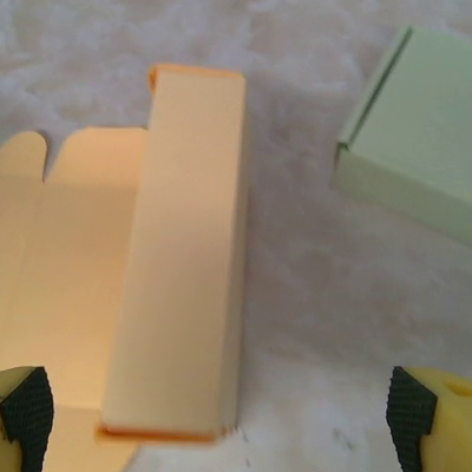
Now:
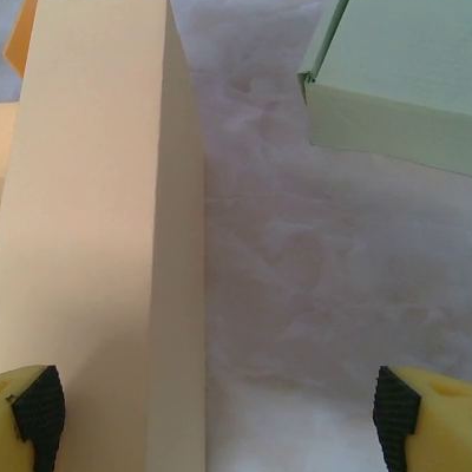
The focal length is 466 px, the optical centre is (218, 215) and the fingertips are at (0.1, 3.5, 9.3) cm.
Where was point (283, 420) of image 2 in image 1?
[291, 380]
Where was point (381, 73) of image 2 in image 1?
[395, 154]
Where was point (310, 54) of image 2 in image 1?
[347, 129]
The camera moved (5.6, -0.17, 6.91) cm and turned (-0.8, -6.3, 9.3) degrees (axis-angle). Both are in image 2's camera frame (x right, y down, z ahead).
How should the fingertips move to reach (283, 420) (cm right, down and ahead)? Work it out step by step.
In image 1: (291, 380)
Lens distortion: small
With the camera's turn undone = (291, 380) rotated by (0.8, 6.3, -9.3) degrees = (370, 359)
Shift in x = 370 - 283 = 87 px
Pixels from centre = 370 - 218 = 152 px
Depth = (focal length * move right - pixels from centre * move ahead) / shift = (466 * 5.6 - 152 * 6.91) / 87 = (2609.6 - 1050.32) / 87 = 1559.28 / 87 = 17.9 cm
Right of the camera = (x - centre x) * depth / focal length = (283 - 218) * 17.9 / 466 = 2.5 cm
Down from the camera = (y - centre y) * depth / focal length = (420 - 215) * 17.9 / 466 = 7.9 cm
Offset = (right, down, depth) - fingertips = (2.5, 7.9, 17.9) - (0.1, 3.5, 9.3) = (2.4, 4.4, 8.6) cm
Between the fingers? no
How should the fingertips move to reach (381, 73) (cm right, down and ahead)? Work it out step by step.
In image 1: (395, 154)
Lens distortion: small
With the camera's turn undone = (395, 154) rotated by (0.8, 6.3, -9.3) degrees = (443, 111)
Shift in x = 443 - 381 = 62 px
Pixels from centre = 443 - 218 = 225 px
Depth = (focal length * move right - pixels from centre * move ahead) / shift = (466 * 5.6 - 225 * 6.91) / 62 = (2609.6 - 1554.75) / 62 = 1054.85 / 62 = 17.0 cm
Right of the camera = (x - centre x) * depth / focal length = (381 - 218) * 17.0 / 466 = 5.9 cm
Down from the camera = (y - centre y) * depth / focal length = (73 - 215) * 17.0 / 466 = -5.2 cm
Offset = (right, down, depth) - fingertips = (5.9, -5.2, 17.0) - (0.1, 3.5, 9.3) = (5.8, -8.7, 7.7) cm
Between the fingers? no
